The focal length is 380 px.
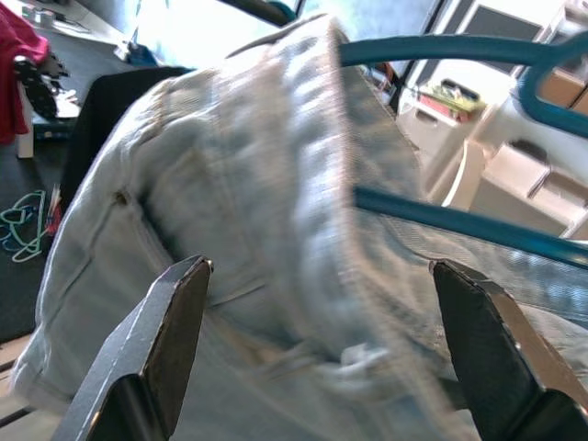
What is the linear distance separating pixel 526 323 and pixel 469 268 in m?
0.025

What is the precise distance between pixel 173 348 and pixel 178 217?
8.0cm

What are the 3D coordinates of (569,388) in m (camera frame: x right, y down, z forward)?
(0.046, 0.028, 0.064)

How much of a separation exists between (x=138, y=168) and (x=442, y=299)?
123mm

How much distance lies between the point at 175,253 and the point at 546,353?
130mm

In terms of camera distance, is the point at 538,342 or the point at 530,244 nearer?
the point at 538,342

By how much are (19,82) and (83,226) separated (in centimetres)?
106.4

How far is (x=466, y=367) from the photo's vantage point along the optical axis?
0.092 m

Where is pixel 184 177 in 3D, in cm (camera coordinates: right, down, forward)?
(-4.4, -1.7, 14.6)

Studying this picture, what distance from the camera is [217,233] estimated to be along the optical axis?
14.7cm

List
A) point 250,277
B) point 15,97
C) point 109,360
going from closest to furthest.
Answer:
point 109,360, point 250,277, point 15,97

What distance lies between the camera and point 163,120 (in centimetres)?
15.1

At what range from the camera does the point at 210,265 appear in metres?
0.111

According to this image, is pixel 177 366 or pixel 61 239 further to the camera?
pixel 61 239

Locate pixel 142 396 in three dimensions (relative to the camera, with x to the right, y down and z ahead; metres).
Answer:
(-0.028, 0.031, 0.067)

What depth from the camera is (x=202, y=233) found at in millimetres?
149

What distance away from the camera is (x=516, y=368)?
2.79 inches

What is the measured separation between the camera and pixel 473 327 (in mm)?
88

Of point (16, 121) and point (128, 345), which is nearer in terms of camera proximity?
point (128, 345)

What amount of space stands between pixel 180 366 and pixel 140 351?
0.017 metres

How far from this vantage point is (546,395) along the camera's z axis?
2.55 inches

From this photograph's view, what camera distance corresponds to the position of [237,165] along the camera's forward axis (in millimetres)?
136

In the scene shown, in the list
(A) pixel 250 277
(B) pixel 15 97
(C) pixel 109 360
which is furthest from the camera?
(B) pixel 15 97
